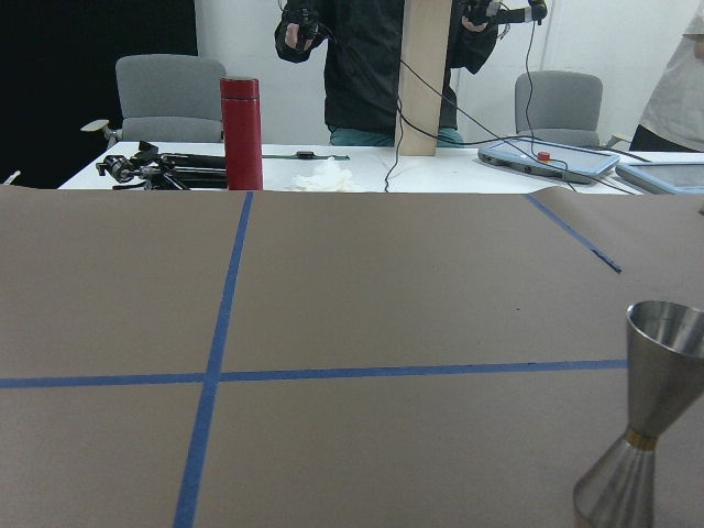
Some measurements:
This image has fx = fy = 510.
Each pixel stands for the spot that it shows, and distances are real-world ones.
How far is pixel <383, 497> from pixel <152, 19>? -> 2301 mm.
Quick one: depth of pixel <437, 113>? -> 1293 mm.
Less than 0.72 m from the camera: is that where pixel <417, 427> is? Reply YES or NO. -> YES.
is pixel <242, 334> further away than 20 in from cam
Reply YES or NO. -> NO.
